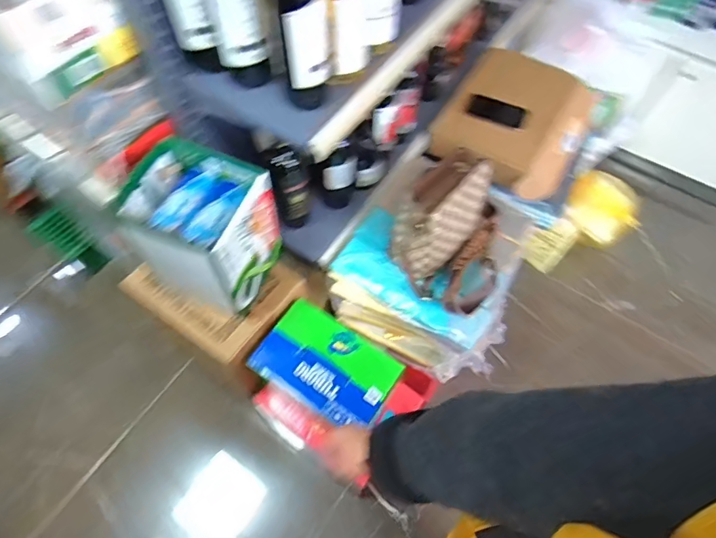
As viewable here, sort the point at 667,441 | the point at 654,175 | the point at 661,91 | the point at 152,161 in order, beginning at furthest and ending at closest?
the point at 654,175 > the point at 661,91 > the point at 152,161 > the point at 667,441

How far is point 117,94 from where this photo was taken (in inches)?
29.74

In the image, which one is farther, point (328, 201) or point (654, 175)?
point (654, 175)

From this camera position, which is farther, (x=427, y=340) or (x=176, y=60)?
(x=427, y=340)

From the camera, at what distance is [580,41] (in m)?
1.431

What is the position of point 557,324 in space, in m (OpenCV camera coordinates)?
(0.986, 0.274, 2.328)

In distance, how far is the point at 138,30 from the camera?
0.718m

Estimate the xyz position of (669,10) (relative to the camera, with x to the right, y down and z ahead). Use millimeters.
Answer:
(877, -726, 1326)

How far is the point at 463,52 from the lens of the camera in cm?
122.4

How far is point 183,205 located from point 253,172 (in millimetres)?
134

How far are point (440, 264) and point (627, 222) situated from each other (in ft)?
2.939

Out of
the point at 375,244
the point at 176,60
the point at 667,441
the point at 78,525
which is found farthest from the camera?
the point at 78,525

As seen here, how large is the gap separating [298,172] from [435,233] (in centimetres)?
29.7

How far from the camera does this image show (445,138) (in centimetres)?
117.5

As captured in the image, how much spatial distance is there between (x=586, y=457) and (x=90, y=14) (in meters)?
0.791

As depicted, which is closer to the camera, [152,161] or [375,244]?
[152,161]

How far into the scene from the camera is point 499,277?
3.187 ft

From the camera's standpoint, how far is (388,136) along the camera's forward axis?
3.423 ft

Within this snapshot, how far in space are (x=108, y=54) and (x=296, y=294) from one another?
1.708 ft

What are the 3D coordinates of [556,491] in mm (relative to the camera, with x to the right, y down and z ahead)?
(133, 149, 316)

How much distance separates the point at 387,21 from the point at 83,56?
1.488 ft

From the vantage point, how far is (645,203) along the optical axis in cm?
181.9

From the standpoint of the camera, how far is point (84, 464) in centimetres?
123.4
